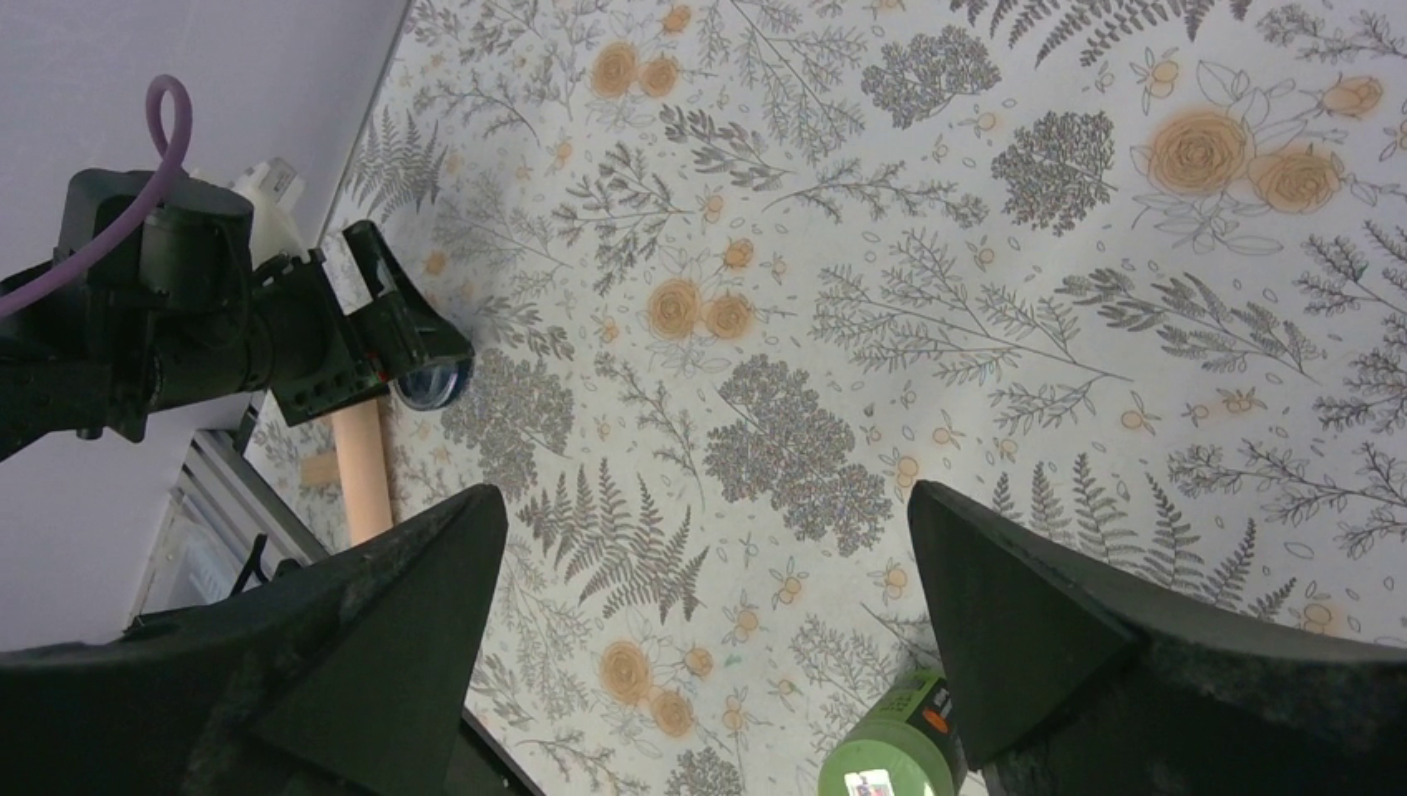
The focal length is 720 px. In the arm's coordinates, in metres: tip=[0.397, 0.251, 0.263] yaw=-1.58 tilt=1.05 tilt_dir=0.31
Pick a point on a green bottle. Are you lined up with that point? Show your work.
Green bottle: pixel (896, 758)
Going straight down, the gripper lands at: (952, 479)
Error right in the picture ≈ -0.004 m
Error up in the picture ≈ -0.107 m
Picture right, in the arm's axes = (cos(yaw), sin(yaw)) = (cos(-1.58), sin(-1.58)) = (-0.009, -1.000)
Picture up, in the arm's axes = (-sin(yaw), cos(yaw)) = (1.000, -0.009)
Move = error right · picture right + error up · picture up = -0.004 · (-0.009, -1.000) + (-0.107) · (1.000, -0.009) = (-0.107, 0.005) m
Goal = tip + move = (0.397, 0.251) + (-0.107, 0.005) = (0.290, 0.256) m
Distance to move = √((-0.107)² + 0.005²) = 0.107 m
Lined up (within 0.02 m)? 0.107 ≥ 0.02, so no
